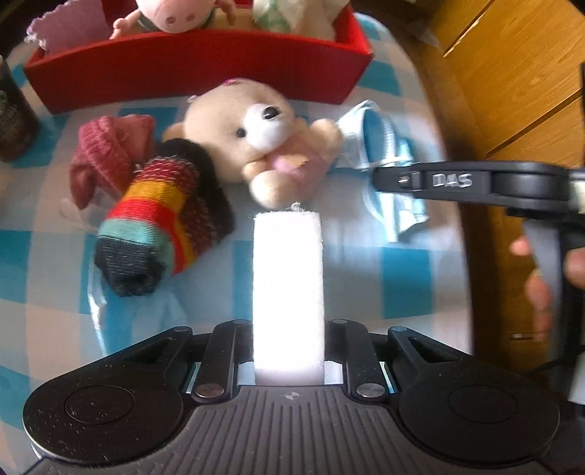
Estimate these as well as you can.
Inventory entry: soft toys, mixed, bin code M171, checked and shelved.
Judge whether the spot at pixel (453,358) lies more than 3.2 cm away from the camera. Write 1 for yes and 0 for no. 1
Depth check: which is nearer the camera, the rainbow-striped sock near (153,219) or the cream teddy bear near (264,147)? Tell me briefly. The rainbow-striped sock, it seems.
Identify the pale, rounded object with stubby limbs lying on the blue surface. It is a cream-pink plush toy.
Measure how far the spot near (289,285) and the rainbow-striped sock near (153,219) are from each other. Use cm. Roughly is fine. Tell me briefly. Around 8 cm.
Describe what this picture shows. A black gripper reaches over a light blue surface with a plush toy, a multicoloured striped soft item and other soft things, near a red container holding more of them, while another dark device comes in from the right.
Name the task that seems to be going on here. Sorting or tidying soft items
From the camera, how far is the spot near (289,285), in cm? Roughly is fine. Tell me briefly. I'd estimate 8 cm.
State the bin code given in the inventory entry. M171
